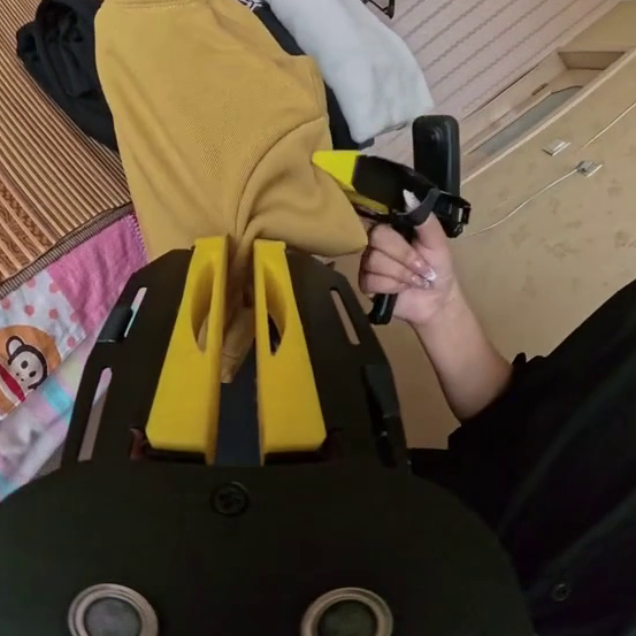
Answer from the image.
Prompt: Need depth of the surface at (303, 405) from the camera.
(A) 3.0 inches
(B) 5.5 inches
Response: (A) 3.0 inches

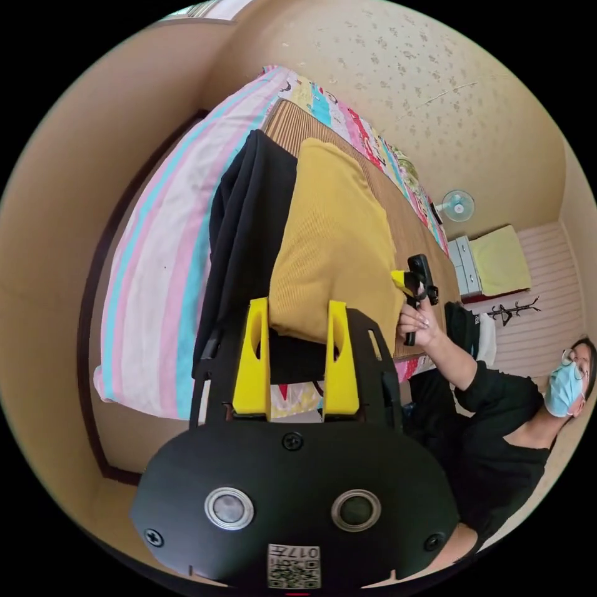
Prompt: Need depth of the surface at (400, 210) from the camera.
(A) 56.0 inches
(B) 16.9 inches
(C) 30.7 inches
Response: (C) 30.7 inches

